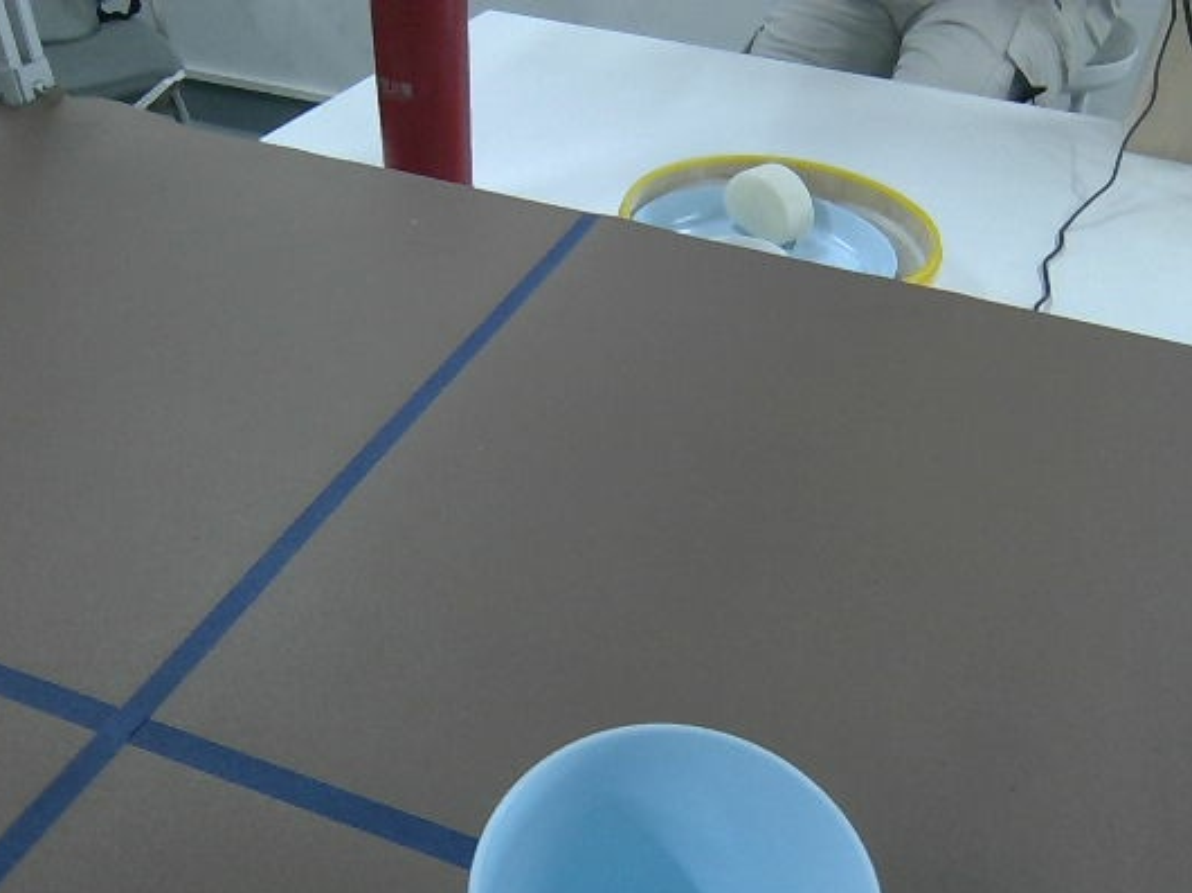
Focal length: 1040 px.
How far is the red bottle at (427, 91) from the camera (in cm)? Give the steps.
Physical size ≈ 6.1 cm
Edge pixels: (379, 93), (468, 90)
Size in pixels = √((468 − 379)² + (93 − 90)²) = 89 px
Distance = focal length × physical size / size in pixels = 1040 × 6.1 / 89 = 71.3 cm
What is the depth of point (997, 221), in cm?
89.3
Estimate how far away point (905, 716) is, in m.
0.34
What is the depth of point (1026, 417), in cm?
47.5
